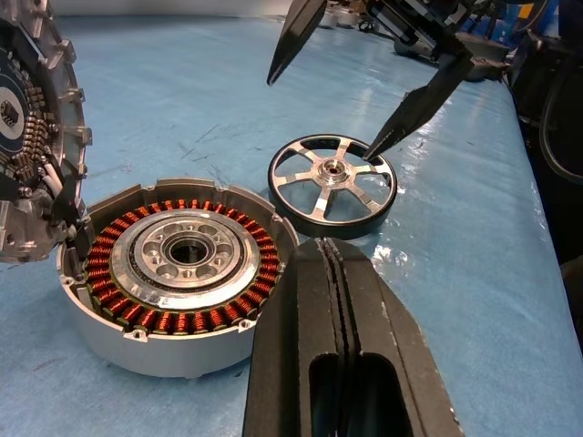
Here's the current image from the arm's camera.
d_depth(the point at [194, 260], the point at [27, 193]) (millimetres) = 51
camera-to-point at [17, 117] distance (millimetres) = 113
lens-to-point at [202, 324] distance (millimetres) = 128
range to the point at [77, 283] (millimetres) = 132
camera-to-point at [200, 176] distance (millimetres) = 259
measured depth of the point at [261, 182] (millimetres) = 263
